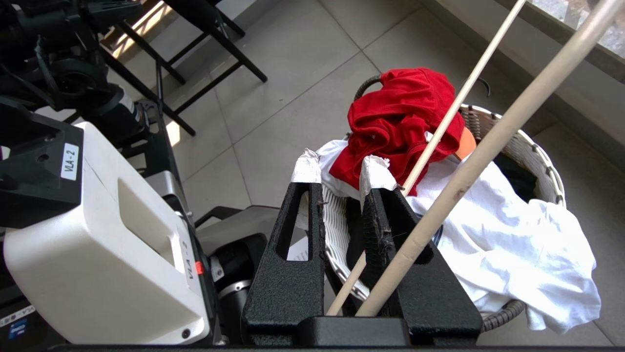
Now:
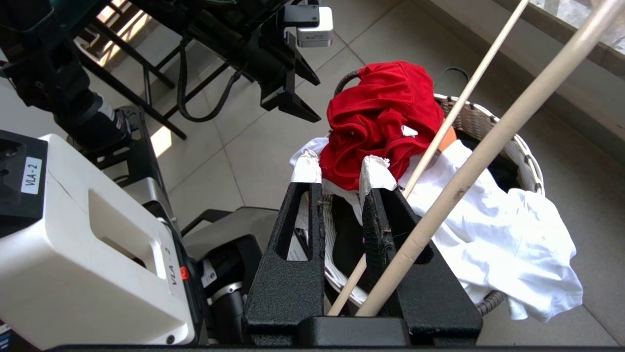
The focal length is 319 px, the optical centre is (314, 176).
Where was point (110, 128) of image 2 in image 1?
[129, 120]
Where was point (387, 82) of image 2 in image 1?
[410, 88]
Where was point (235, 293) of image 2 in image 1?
[242, 291]
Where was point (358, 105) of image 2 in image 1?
[380, 109]
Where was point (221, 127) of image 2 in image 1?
[231, 125]
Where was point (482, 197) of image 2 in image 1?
[502, 206]
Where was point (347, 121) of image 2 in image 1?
[369, 125]
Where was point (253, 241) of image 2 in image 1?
[263, 240]
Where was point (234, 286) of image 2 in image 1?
[241, 284]
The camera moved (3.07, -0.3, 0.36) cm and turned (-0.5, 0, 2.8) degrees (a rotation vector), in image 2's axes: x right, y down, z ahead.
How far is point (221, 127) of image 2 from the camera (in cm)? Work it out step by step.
Same point in image 1: (231, 125)
Lens distortion: small
Without the rotation = (231, 125) rotated by (0.5, 0, -2.8) degrees = (228, 126)
Disparity in x = 228 - 221 = 7 px, too small to triangulate
Estimated depth ≈ 132.2 cm
